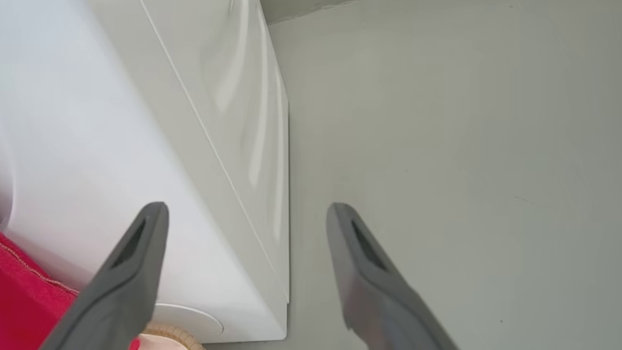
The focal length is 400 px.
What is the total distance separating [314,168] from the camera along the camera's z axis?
67.1 cm

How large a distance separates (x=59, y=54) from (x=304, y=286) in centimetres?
41.7

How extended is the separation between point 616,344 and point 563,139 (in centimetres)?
28.7

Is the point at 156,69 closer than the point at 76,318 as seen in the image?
No

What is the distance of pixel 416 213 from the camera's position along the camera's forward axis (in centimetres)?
57.6

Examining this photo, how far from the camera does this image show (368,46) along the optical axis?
89.4cm

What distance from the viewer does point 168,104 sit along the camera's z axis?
0.762ft

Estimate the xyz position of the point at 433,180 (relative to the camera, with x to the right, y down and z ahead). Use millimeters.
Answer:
(169, 9, 609)

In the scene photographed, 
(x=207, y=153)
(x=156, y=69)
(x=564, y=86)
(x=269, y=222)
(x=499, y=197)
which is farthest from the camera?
(x=564, y=86)

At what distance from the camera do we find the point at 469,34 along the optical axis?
0.840 meters

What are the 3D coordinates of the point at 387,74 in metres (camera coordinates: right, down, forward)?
(0.142, -0.192, 0.810)

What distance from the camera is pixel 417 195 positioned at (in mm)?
597

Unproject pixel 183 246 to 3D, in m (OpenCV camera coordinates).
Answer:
(-0.100, 0.057, 0.301)

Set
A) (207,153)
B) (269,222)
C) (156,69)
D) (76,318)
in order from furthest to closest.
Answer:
(269,222), (207,153), (156,69), (76,318)

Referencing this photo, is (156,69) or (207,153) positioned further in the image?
(207,153)

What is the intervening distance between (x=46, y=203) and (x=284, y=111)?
19.76 inches

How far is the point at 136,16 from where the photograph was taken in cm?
20.7

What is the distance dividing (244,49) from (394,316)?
0.446 meters

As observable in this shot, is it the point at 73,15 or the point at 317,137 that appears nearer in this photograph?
the point at 73,15

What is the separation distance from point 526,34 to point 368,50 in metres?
0.278

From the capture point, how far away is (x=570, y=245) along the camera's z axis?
0.507 m

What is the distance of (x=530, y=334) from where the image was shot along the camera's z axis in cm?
44.7

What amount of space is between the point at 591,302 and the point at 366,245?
0.471 metres
